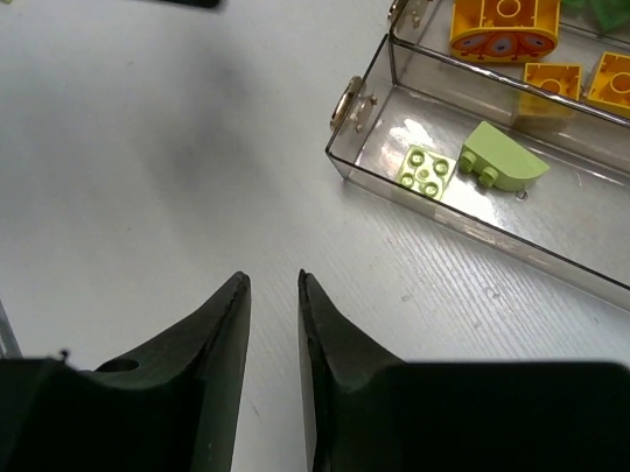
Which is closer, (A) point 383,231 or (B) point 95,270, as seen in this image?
(A) point 383,231

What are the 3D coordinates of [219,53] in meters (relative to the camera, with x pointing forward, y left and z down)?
(0.365, 0.077, -0.149)

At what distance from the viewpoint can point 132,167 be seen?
36.7 cm

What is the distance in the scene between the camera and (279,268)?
0.329m

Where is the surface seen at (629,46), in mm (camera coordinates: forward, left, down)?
(297, -200, -121)

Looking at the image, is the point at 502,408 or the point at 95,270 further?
the point at 95,270

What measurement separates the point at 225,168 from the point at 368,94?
0.408 feet

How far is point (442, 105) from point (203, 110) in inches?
7.18

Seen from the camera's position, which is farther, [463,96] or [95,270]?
[95,270]

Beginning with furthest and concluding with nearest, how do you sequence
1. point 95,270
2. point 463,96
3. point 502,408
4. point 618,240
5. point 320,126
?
1. point 95,270
2. point 320,126
3. point 463,96
4. point 618,240
5. point 502,408

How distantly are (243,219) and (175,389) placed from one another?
0.273 meters

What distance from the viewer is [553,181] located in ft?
0.979

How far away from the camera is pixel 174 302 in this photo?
34.2cm

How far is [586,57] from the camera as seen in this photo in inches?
11.99

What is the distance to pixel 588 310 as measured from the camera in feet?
0.932

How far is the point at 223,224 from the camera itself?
0.343 meters

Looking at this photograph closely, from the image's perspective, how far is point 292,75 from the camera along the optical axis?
1.143 feet

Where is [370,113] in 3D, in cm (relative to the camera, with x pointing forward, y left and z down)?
(30.9, -3.7, -8.2)

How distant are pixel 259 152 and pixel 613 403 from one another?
1.071ft

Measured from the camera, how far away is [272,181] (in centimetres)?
33.9

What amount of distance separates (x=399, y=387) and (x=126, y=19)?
43.9cm

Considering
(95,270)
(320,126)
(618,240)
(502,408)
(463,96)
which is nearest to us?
(502,408)

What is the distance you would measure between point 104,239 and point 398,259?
23.3 centimetres
